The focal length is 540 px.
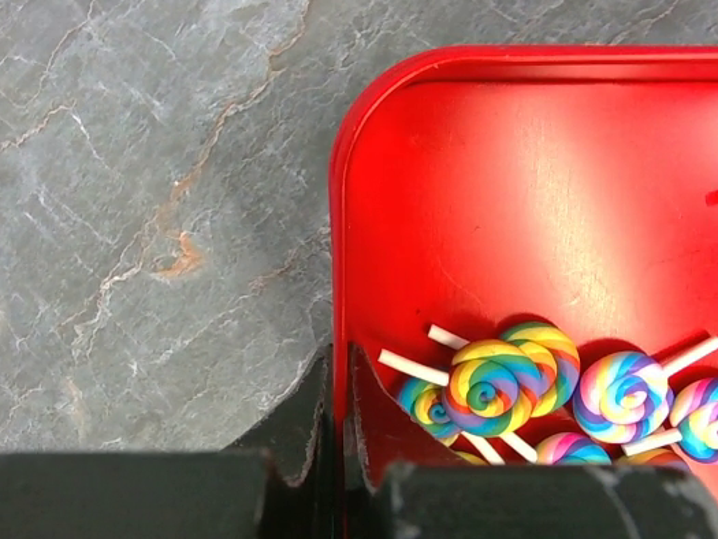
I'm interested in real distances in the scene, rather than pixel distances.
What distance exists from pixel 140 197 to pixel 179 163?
0.02m

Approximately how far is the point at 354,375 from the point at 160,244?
9.6 cm

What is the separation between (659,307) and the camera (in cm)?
15.1

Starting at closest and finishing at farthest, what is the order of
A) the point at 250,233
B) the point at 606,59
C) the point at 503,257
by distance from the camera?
the point at 606,59 → the point at 503,257 → the point at 250,233

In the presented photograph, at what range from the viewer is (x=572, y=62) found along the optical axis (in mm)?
131

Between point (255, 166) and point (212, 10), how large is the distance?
0.05m

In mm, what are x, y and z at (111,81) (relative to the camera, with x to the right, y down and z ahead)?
(-79, -60, 171)

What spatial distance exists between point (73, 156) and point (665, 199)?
0.596 ft

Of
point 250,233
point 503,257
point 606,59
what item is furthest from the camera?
point 250,233

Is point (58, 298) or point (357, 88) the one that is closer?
point (357, 88)

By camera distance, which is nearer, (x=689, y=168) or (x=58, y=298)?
(x=689, y=168)

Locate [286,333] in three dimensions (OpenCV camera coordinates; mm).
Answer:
(-24, 21, 179)

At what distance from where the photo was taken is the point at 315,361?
5.09 inches

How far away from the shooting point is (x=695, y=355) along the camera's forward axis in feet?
0.49

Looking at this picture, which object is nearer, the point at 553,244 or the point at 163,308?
the point at 553,244

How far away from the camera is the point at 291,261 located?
0.17 meters

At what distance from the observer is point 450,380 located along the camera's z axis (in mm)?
150

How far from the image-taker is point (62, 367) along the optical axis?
0.20 meters

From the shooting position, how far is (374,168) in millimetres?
145

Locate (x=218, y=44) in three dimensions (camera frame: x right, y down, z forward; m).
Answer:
(-0.043, -0.068, 0.163)

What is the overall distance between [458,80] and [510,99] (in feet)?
0.05

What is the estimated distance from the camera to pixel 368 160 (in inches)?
5.70

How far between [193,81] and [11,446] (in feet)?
0.53
